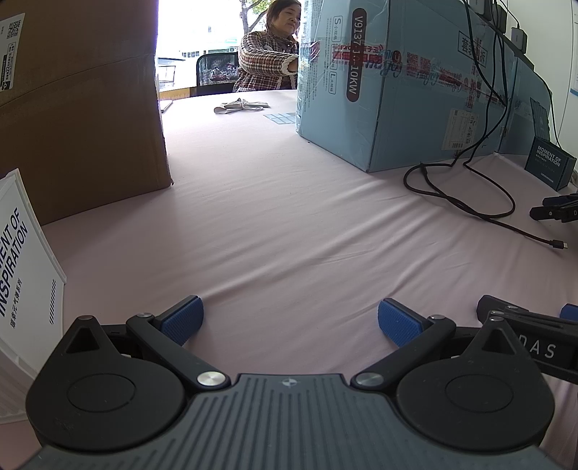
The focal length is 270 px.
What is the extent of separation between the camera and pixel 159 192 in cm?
25.8

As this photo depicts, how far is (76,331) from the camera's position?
6.9 cm

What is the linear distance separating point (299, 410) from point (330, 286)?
0.406 ft

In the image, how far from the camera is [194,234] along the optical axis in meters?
0.207

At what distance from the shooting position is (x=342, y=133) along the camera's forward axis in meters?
0.327

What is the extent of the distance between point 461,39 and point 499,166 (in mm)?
298

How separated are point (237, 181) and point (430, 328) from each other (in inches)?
9.54

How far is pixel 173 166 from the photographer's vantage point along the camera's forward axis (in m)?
0.313

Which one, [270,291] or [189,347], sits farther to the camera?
[270,291]

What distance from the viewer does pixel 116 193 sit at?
0.237 m

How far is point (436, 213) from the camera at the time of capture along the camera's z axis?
0.253 metres

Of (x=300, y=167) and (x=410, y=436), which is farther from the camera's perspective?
(x=300, y=167)

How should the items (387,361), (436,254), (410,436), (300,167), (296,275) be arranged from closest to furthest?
(410,436) < (387,361) < (296,275) < (436,254) < (300,167)

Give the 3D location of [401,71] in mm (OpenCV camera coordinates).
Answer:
(127, -187, 250)

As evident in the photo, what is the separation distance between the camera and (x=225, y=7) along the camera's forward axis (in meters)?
2.470

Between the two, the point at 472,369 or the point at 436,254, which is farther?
the point at 436,254

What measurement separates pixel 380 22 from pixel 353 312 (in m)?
0.286

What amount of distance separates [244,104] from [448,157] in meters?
0.459

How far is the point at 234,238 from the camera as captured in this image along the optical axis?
20.6 centimetres

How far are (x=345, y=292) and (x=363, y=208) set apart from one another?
110mm

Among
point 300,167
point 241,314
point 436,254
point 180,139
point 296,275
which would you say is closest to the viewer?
point 241,314

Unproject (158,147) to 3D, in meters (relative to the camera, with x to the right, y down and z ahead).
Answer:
(-0.130, -0.086, 0.234)

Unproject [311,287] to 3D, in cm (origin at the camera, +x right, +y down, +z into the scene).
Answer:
(1.4, 3.3, 17.0)
